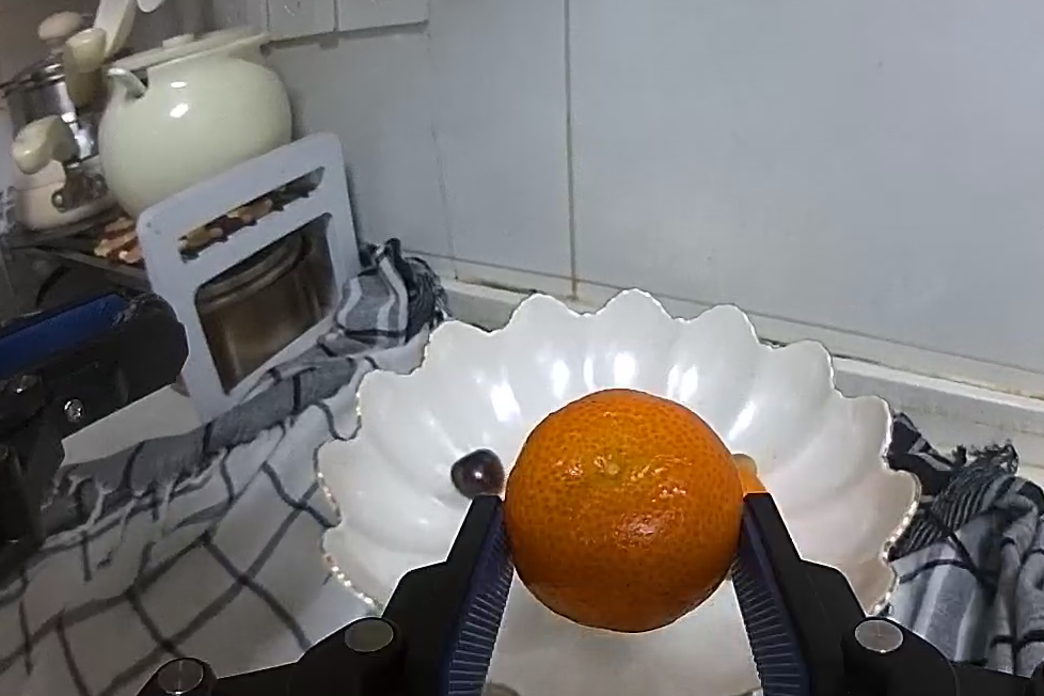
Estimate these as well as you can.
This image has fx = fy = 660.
Q: If tape were laid horizontally from the left edge of the picture, which would it reach only using more tape, the dark cherry @ (478, 473) or the cream kettle?
A: The dark cherry.
Q: Sorting objects by depth in ascending order, with depth measured from the camera, which comes first, the mandarin @ (620, 492) or the dark cherry @ (478, 473)?
A: The mandarin.
Q: If a bug swapped left and right in a detector, which object would it wrongly call the right one, the dark cherry @ (478, 473) or the cream kettle?
A: The cream kettle.
Q: Suppose the lens faces south horizontally: is the scalloped white bowl @ (816, 444) more to the west or east of the image centre?
A: West.
Q: Trimming the picture strip by strip from its top, does the mandarin @ (620, 492) survive longer than the cream kettle?
A: Yes.
Q: If objects were handed over in order from the top of the image to the bottom, which of the cream kettle or the dark cherry @ (478, 473) would be handed over first?
A: The cream kettle.
